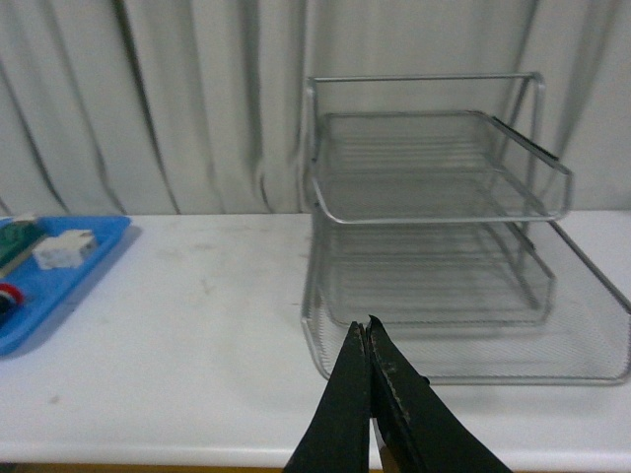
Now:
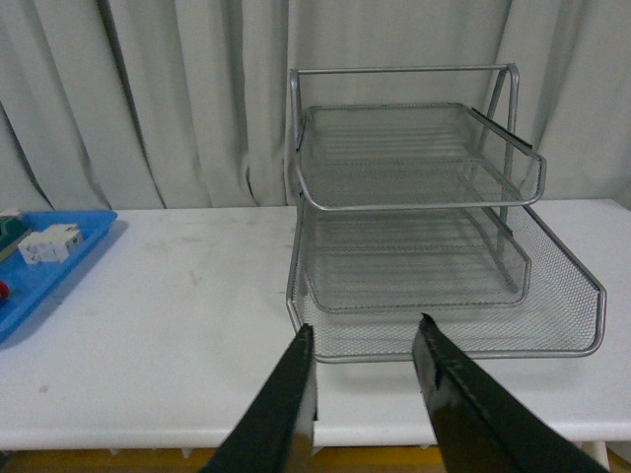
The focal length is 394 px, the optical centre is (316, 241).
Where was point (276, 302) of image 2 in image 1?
[290, 313]
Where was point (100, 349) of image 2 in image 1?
[111, 359]
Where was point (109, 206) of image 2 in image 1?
[124, 211]
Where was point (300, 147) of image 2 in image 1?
[316, 157]
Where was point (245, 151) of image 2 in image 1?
[260, 157]
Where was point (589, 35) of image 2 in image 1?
[618, 42]
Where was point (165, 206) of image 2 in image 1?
[178, 212]
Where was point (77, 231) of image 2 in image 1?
[91, 236]
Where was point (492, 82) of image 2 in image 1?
[514, 89]
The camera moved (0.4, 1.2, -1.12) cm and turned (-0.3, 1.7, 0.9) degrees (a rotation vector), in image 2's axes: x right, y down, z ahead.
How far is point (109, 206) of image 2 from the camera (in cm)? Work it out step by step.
In image 1: (124, 211)
Lens distortion: small
With the camera's turn undone = (124, 211) rotated by (0.3, -1.7, -0.9) degrees = (109, 212)
Parallax in y = 212 − 206 = 6 px, too small to triangulate
Estimated depth ≈ 75.2 cm
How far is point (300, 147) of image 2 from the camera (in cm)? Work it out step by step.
In image 1: (316, 157)
Lens distortion: small
With the camera's turn undone = (316, 157) rotated by (0.3, -1.7, -0.9) degrees = (303, 155)
Parallax in y = 155 − 147 = 8 px, too small to triangulate
Estimated depth ≈ 45.2 cm
